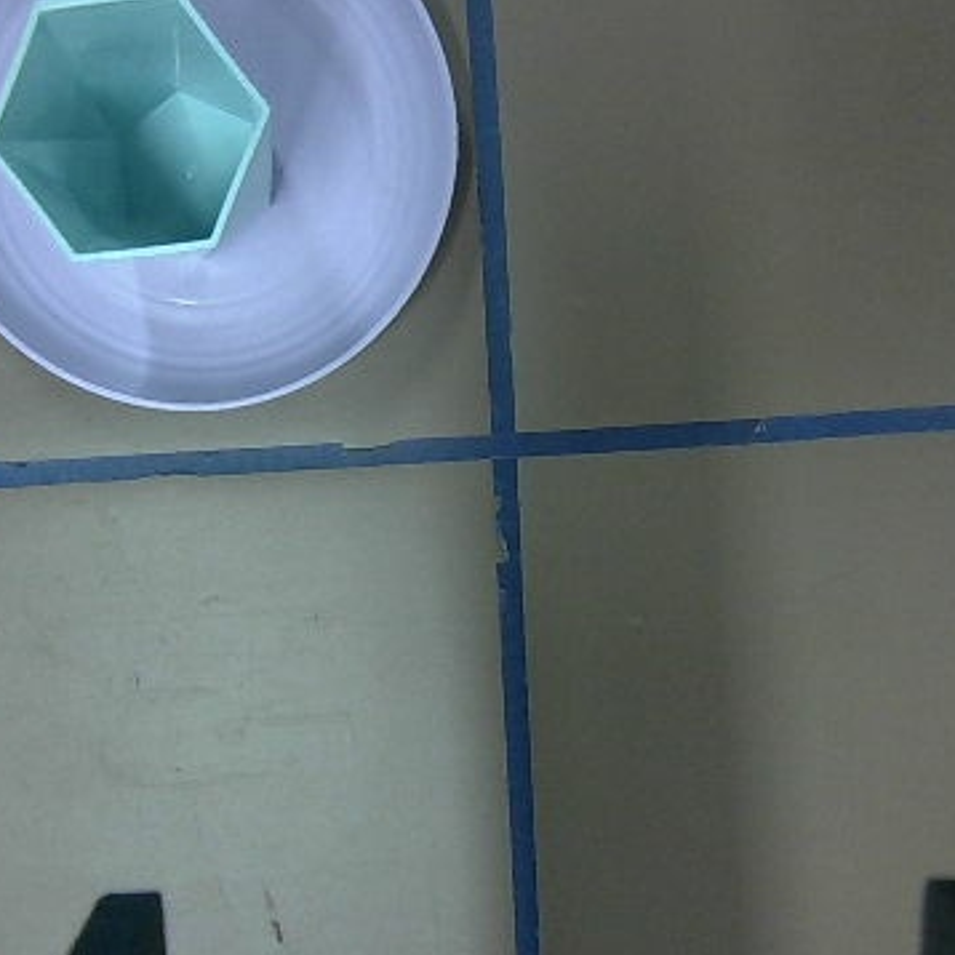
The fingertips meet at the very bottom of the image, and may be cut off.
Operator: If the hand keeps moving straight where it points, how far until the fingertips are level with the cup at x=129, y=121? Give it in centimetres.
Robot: 32.5 centimeters
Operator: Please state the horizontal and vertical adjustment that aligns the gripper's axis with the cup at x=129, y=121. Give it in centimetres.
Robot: 13.2 centimeters left, 15.3 centimeters up
